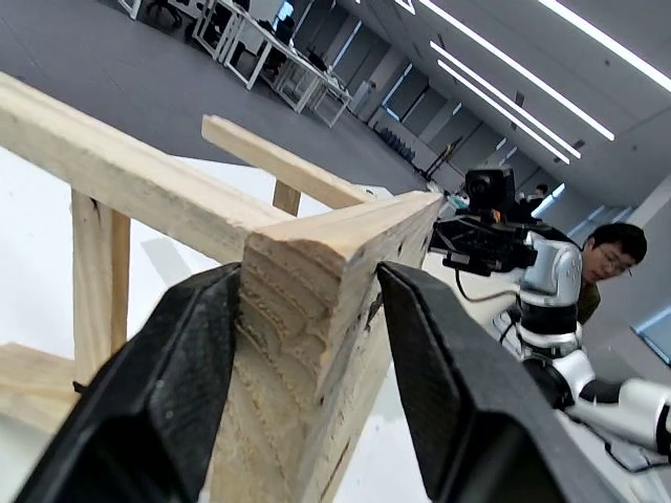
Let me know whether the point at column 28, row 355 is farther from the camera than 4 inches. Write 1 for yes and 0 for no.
1
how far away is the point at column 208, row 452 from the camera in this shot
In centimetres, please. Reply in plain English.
From the lens, the point at column 208, row 452 is about 7.1 centimetres away.
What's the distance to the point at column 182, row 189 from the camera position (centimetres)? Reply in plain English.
The point at column 182, row 189 has a depth from the camera of 10.3 centimetres.
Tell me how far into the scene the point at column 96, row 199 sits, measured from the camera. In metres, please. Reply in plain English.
The camera is separated from the point at column 96, row 199 by 0.112 metres.
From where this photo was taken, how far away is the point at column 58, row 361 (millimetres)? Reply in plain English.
The depth of the point at column 58, row 361 is 212 millimetres.
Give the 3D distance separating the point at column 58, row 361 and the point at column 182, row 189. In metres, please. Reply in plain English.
The segment joining the point at column 58, row 361 and the point at column 182, row 189 has a length of 0.196 metres.
